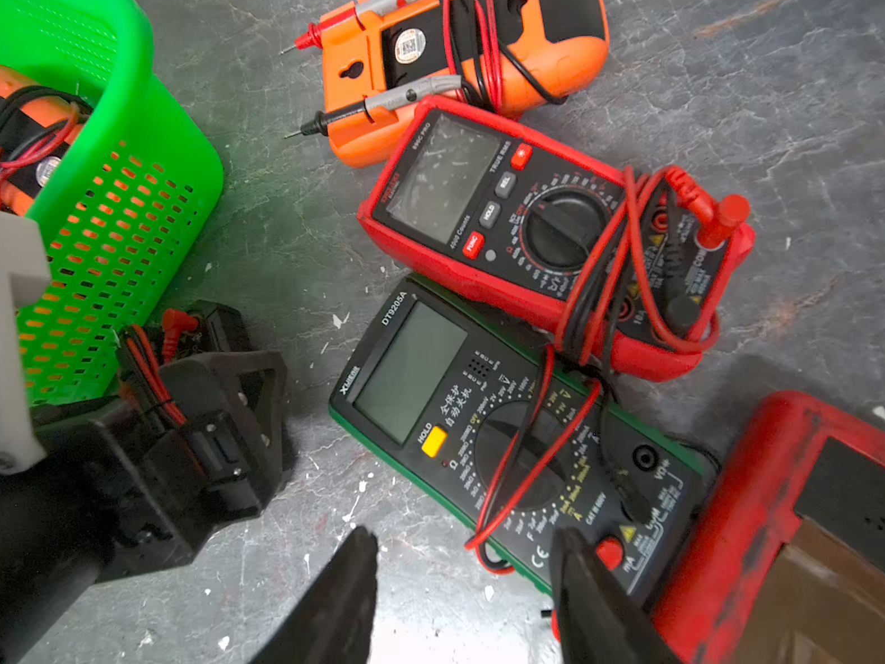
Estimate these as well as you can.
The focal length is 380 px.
In the gripper's forward direction, the gap from the tips to the orange multimeter near <378, 37> measures 21.2 centimeters.
The left/right displacement of the green basket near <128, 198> relative to the tool tip is 18.4 centimeters left.
To reach the orange multimeter near <378, 37>, the hand has to go left.
Centering the claw on the red multimeter near <490, 207> means moving it 0.8 centimeters right and 5.6 centimeters up.
In this image, the green multimeter near <434, 389> sits on the gripper's left.
The remaining forward travel before the fingers are even with the green multimeter near <434, 389> is 9.1 centimeters.
Viewed through the wrist-mounted camera, the orange multimeter near <378, 37> is displaced vertically from the gripper's boresight by 13.3 centimeters up.
